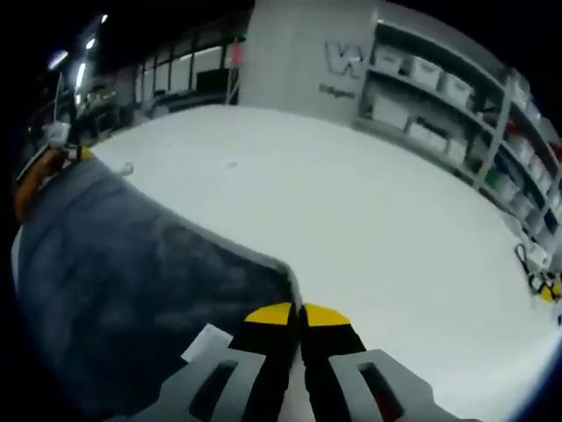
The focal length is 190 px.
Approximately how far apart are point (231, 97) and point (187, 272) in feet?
9.104

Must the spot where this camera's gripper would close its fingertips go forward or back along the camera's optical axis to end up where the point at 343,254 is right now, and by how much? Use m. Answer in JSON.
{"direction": "forward", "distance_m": 0.040}

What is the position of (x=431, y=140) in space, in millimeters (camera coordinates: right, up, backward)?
(1465, 827, -1433)

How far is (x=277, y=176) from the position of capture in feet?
0.857

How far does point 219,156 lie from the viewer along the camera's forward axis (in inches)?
11.51

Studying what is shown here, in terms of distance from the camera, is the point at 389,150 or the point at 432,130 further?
the point at 432,130

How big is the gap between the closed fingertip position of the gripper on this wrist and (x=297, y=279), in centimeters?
1.5

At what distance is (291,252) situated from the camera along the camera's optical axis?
161mm

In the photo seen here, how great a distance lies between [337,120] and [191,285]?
2439mm

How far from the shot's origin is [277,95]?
2134 mm

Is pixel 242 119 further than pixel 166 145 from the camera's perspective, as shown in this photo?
Yes

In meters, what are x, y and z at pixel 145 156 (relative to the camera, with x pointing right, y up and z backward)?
(-0.306, 0.130, -0.281)

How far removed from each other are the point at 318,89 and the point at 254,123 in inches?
78.78

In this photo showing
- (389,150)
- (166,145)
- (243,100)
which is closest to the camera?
(166,145)

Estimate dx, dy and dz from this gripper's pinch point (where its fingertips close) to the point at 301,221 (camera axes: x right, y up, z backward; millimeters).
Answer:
(-2, 52, -66)

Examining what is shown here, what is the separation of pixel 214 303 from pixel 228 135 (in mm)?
390

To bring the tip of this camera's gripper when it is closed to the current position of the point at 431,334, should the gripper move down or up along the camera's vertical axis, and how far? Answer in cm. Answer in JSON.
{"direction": "down", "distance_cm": 4.6}

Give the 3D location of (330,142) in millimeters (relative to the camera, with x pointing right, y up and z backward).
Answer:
(96, 192, -439)

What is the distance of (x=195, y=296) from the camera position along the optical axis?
0.110 m

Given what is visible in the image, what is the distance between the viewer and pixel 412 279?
0.152 metres

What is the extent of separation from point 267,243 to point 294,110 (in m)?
2.514

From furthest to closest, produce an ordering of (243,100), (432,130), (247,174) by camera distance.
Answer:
(243,100)
(432,130)
(247,174)

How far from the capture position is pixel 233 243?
0.150m

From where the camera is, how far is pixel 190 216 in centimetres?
17.2

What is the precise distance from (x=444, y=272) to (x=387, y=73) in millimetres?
1786

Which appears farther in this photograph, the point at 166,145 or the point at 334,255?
the point at 166,145

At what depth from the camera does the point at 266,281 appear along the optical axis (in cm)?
13.1
